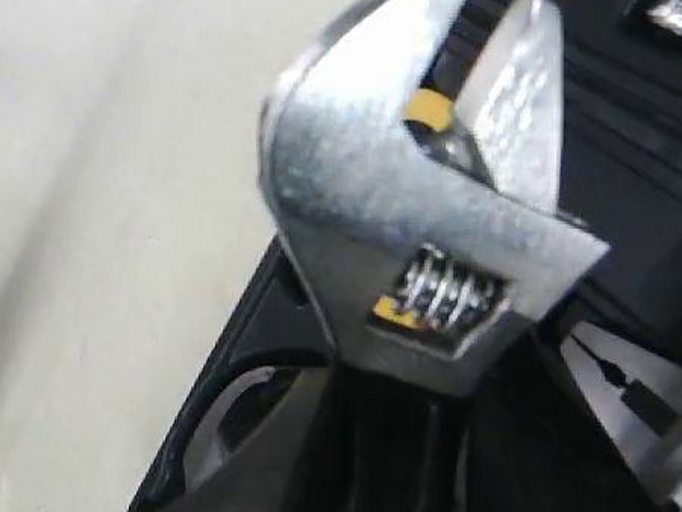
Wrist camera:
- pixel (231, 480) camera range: 8.3 centimeters
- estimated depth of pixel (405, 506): 11.4 centimeters
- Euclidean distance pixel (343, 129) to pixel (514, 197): 2.6 centimeters
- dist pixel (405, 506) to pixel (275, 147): 5.8 centimeters
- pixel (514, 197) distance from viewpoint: 10.2 centimeters
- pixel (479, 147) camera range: 10.0 centimeters
